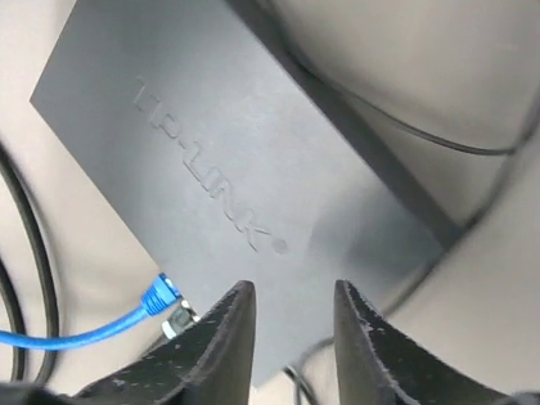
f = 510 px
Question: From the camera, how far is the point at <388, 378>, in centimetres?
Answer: 7.6 cm

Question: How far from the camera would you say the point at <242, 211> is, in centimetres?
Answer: 18.5 cm

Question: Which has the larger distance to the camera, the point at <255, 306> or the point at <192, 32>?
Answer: the point at <192, 32>

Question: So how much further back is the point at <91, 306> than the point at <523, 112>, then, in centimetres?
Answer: 13.2 cm

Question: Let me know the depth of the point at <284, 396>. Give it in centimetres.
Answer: 22.7 cm

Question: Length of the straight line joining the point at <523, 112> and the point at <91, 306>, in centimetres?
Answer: 23.7 cm

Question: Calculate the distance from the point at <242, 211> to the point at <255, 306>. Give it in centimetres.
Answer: 5.2 cm

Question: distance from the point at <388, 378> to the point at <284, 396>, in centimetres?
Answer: 16.4 cm

